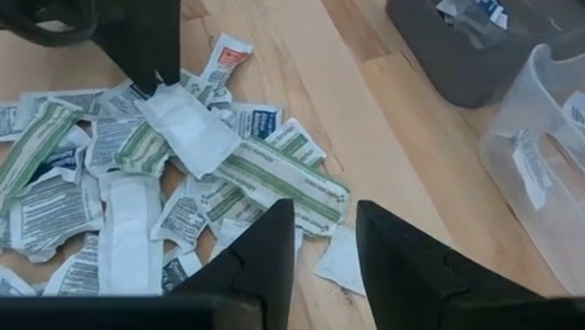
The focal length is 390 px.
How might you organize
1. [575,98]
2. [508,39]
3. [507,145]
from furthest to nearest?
[575,98]
[507,145]
[508,39]

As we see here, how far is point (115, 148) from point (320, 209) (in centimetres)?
13.3

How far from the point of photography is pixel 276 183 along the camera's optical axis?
0.774 ft

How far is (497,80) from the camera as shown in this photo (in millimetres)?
240

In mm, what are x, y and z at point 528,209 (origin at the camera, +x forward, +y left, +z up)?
(234, -140, -26)

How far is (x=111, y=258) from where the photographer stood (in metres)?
0.214

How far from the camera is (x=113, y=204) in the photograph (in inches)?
8.95

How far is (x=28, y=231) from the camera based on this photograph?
0.714 ft

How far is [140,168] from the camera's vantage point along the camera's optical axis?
0.777 ft

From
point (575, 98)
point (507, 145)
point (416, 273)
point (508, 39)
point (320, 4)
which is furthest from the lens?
point (320, 4)

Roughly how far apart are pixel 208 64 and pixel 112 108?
2.86 inches

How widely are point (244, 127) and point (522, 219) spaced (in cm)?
18.3

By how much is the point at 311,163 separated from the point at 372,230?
0.159 metres

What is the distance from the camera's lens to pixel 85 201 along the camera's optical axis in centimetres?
22.8

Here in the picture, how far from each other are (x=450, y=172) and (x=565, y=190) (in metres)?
0.067

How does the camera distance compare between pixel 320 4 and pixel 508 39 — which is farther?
pixel 320 4

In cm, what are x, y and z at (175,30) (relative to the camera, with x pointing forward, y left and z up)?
(23.7, 7.2, 8.3)

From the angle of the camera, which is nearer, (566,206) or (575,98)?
(566,206)

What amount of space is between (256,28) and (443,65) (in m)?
0.143

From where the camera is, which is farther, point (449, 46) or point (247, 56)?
point (247, 56)

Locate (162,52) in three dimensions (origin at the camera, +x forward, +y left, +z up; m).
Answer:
(0.239, 0.081, 0.070)

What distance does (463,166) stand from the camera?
258mm

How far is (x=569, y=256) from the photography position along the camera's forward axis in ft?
0.723
